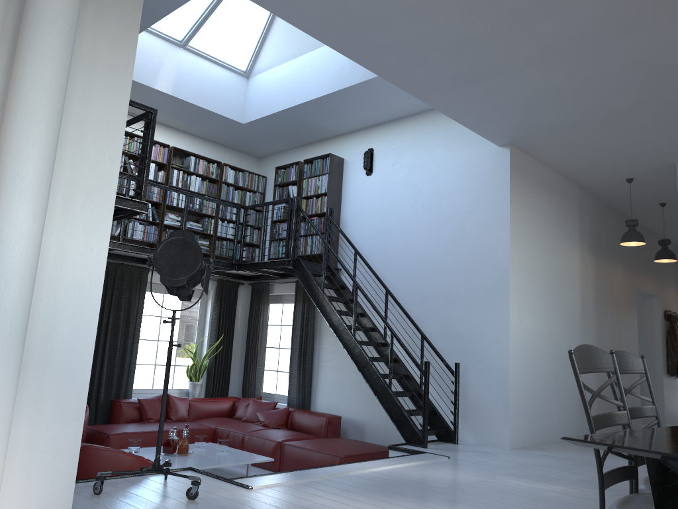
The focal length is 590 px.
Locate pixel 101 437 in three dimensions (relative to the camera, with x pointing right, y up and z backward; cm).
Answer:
(-270, -235, -666)

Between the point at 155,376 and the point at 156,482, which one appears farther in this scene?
the point at 155,376

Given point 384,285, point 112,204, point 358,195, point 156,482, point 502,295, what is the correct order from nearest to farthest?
point 112,204 → point 156,482 → point 502,295 → point 384,285 → point 358,195

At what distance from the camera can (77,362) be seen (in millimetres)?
2968

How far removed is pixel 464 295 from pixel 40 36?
518 cm

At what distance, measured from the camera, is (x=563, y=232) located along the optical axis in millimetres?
7572

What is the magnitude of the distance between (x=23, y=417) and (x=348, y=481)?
2193 millimetres

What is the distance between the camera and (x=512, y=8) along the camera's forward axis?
4138 millimetres

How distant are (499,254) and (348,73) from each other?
2808 mm

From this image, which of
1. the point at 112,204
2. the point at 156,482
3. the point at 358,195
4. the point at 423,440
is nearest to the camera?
the point at 112,204

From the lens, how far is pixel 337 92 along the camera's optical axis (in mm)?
7254

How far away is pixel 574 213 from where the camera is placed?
790cm

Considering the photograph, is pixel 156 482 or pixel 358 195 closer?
pixel 156 482

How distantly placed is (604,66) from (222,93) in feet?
16.9

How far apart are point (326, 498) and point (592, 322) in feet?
18.6

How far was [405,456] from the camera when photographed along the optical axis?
5.12 m

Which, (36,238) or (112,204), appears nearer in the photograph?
(36,238)

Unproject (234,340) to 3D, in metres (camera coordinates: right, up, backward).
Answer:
(-1.65, -1.73, -9.26)

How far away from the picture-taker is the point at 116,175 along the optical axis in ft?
10.5

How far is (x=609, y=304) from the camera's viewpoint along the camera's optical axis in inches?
336

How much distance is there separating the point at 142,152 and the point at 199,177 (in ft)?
12.2

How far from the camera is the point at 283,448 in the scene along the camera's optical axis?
6725mm

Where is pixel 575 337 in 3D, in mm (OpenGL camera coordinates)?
(3026, -1358, -7520)
